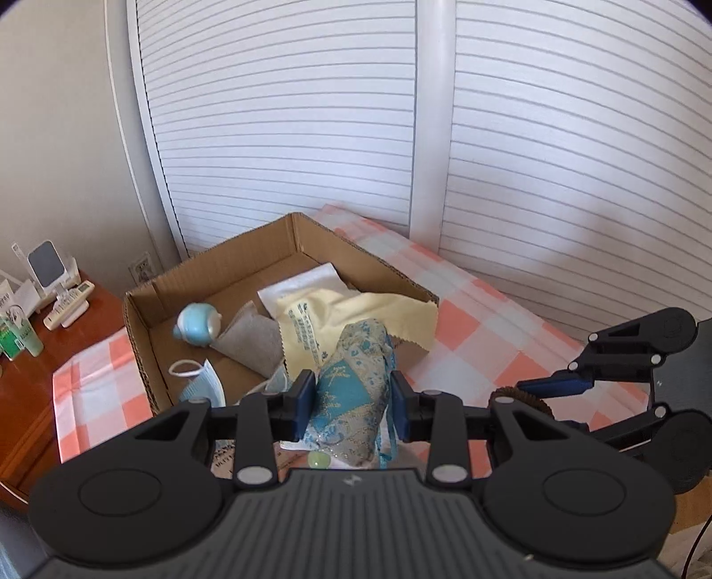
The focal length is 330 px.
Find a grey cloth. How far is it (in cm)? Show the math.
Pixel: (250, 340)
Endpoints: (239, 362), (274, 320)
Apparent span = √((274 − 239)² + (362 − 320)²) = 55 px
Actual span ≈ 5.4 cm
Depth = focal length × actual span ÷ apparent span = 330 × 5.4 ÷ 55 = 32.4 cm
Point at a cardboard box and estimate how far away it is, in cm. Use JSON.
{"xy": [226, 276], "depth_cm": 40.4}
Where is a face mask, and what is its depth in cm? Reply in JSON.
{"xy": [206, 385], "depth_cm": 25.3}
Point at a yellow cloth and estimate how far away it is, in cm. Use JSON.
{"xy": [312, 320], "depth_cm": 31.7}
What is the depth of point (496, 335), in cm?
34.7
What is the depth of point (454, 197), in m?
0.44
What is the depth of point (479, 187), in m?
0.42
